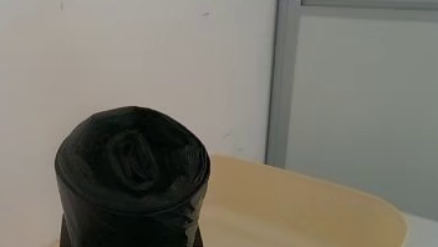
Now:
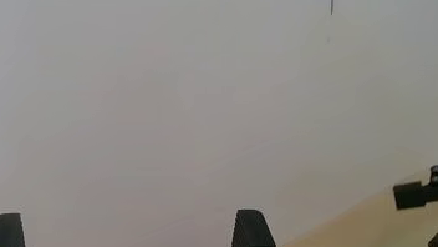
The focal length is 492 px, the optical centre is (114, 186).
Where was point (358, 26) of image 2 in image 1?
out of view
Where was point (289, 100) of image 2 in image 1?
[23, 79]
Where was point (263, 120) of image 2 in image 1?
out of view
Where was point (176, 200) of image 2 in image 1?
out of view
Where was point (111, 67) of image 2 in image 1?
out of view
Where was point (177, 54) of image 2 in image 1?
out of view
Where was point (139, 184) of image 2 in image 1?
out of view
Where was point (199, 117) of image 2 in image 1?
out of view
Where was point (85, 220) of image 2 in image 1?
out of view
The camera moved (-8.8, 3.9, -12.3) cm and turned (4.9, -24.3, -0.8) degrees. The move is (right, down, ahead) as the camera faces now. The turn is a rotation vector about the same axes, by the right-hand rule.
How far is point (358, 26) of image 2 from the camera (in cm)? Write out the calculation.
Same point in image 1: out of view, so can't triangulate
Depth by eye ≈ 53.5 cm
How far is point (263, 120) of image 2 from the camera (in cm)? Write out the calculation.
Same point in image 1: out of view, so can't triangulate
Depth by eye ≈ 50.4 cm
